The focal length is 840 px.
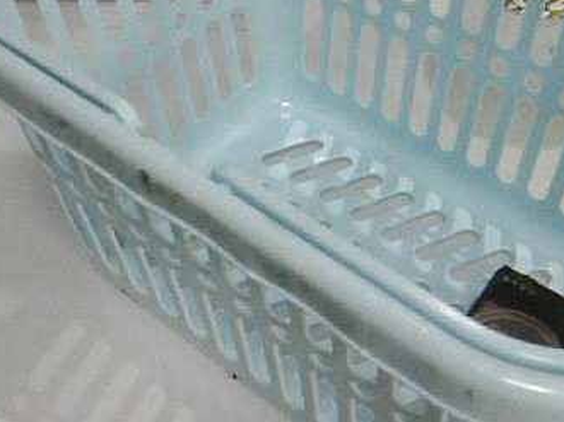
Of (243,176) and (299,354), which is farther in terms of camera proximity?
(243,176)

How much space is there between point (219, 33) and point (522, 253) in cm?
20.1

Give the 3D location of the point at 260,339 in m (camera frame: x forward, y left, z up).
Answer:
(0.355, 0.009, -0.054)

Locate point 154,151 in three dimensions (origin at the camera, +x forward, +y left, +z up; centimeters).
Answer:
(24.0, 3.6, 1.7)

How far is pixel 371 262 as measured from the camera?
212mm

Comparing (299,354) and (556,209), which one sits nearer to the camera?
(299,354)

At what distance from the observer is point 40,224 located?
0.472 meters

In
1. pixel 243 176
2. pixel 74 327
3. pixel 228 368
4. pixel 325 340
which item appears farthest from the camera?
pixel 243 176

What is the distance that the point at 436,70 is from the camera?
435 mm

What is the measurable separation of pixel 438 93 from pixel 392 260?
90 millimetres

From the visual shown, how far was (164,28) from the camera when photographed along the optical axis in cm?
42.8

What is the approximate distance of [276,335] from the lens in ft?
1.045

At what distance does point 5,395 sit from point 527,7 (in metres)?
0.300

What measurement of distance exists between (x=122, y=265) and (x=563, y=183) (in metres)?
0.219

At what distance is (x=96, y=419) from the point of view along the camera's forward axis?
396 millimetres

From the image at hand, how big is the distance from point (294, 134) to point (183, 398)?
179 mm

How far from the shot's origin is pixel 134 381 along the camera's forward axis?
0.407m

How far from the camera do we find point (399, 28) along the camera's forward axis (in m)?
0.432

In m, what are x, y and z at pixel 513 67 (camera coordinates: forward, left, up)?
(0.397, -0.109, 0.067)

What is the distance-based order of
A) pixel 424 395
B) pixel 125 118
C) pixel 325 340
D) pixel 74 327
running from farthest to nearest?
pixel 74 327 → pixel 325 340 → pixel 125 118 → pixel 424 395

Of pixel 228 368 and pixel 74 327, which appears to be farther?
pixel 74 327

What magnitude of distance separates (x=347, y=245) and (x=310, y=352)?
3.90 inches

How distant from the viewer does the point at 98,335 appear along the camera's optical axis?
0.425m
